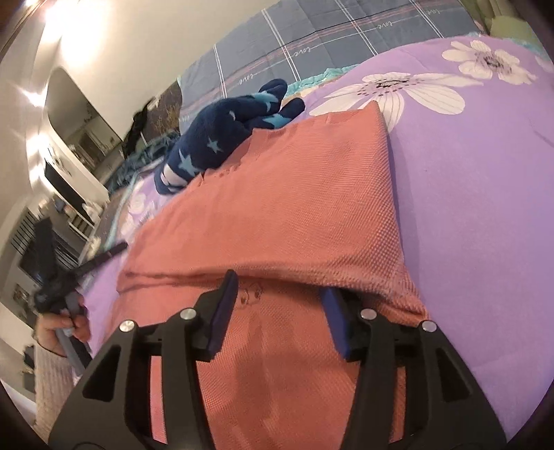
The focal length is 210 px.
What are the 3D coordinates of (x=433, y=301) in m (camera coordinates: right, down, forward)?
(0.067, 0.035, 0.068)

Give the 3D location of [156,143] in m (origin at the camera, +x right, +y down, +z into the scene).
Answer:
(-0.672, -0.423, 0.998)

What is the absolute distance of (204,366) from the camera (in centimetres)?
10.8

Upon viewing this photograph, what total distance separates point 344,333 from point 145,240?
33.3cm

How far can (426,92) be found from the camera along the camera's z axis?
0.140 m

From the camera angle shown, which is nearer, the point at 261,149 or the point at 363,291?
the point at 363,291

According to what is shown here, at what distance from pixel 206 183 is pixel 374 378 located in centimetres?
28.2

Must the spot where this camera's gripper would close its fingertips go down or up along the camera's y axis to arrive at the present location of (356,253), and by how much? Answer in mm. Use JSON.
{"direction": "up", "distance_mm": 20}

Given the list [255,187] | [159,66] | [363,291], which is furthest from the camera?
[159,66]

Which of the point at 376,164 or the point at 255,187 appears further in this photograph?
the point at 255,187

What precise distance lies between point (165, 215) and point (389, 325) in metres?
0.332

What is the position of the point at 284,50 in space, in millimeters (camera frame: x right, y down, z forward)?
(27, -660, 637)

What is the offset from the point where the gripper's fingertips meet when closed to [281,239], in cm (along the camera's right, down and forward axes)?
(0.2, -2.4, 0.8)

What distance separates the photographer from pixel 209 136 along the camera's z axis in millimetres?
262

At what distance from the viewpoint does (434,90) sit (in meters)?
0.137

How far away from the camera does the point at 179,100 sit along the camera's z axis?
94.8 centimetres

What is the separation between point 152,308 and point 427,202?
24.8 centimetres

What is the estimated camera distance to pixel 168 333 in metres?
0.062

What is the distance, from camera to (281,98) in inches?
12.77

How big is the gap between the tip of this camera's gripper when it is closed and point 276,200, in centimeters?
6.4

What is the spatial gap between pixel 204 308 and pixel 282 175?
0.429 feet

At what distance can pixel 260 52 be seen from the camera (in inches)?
26.57

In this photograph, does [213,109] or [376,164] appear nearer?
[376,164]

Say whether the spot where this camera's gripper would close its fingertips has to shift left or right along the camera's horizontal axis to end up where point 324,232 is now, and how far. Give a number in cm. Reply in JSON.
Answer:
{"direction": "right", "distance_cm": 2.6}

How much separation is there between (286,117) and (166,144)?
0.927 metres

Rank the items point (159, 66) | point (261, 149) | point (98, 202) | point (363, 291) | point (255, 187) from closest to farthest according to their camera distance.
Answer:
1. point (363, 291)
2. point (255, 187)
3. point (261, 149)
4. point (159, 66)
5. point (98, 202)

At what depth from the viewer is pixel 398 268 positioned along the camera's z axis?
0.275ft
